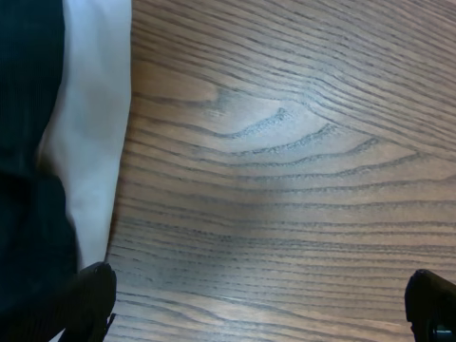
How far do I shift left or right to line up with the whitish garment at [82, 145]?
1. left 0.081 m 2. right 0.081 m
1.
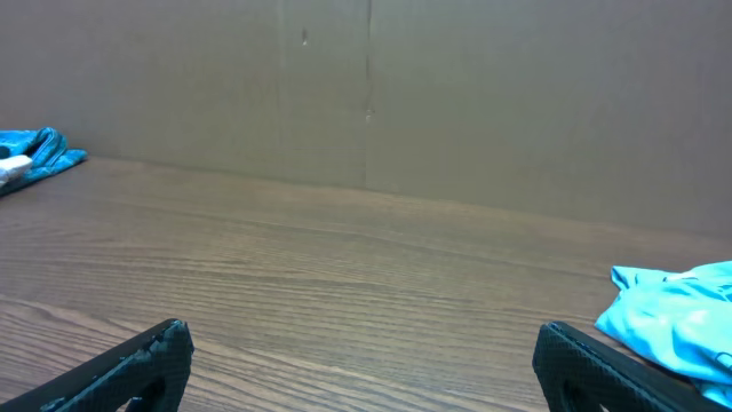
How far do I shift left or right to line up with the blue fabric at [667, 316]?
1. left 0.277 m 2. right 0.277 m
2.
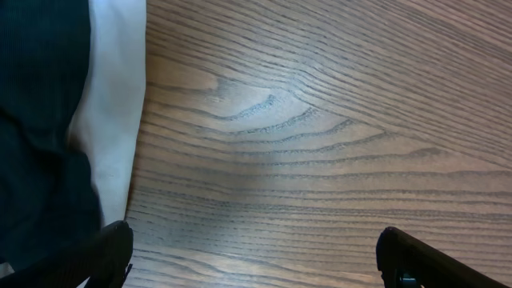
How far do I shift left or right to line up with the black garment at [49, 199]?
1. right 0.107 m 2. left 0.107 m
2.
